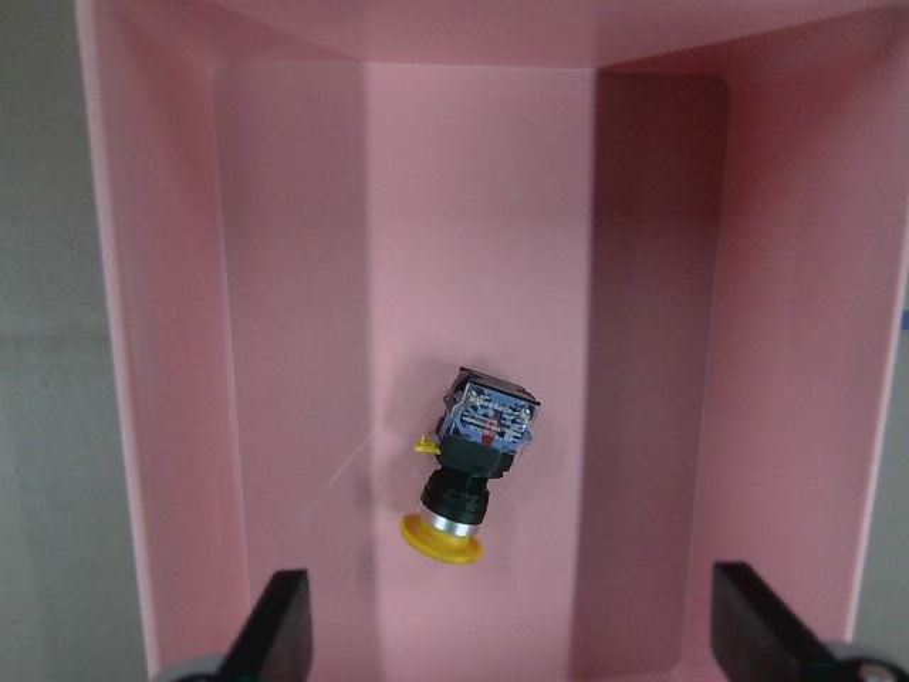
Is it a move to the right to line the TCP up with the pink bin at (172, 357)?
no
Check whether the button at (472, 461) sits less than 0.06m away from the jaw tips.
no
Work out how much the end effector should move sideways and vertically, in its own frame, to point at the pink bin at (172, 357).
left: 4.2in, up: 1.9in
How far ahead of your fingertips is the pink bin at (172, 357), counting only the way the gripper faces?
approx. 2.5in
